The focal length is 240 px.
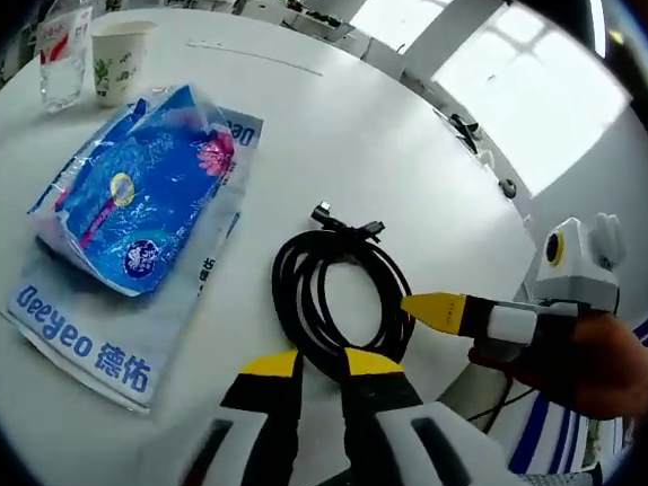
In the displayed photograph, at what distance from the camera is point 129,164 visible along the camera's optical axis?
0.099m

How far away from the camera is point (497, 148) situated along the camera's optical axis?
173.2cm

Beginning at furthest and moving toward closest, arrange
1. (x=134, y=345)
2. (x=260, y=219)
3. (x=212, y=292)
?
(x=260, y=219), (x=212, y=292), (x=134, y=345)

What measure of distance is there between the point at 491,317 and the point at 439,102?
2716 mm

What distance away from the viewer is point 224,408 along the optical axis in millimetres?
57

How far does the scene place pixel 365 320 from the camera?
165mm

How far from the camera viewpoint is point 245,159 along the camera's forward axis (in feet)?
0.548

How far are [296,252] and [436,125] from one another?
93.9cm

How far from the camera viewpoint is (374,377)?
0.262 ft

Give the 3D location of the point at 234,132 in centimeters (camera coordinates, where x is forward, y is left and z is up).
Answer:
(16.8, 7.2, 8.9)

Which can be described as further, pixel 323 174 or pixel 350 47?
pixel 350 47

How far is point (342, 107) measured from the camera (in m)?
0.357

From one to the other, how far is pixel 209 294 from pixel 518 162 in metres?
2.565

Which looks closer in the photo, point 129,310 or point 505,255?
point 129,310

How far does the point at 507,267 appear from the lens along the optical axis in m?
0.430

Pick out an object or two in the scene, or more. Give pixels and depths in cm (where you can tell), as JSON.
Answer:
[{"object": "white table", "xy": [326, 124], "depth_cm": 29.0}, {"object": "black cable coil", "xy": [338, 299]}]

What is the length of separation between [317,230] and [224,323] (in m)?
0.091

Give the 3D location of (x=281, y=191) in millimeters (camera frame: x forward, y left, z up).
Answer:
(188, 34, 42)
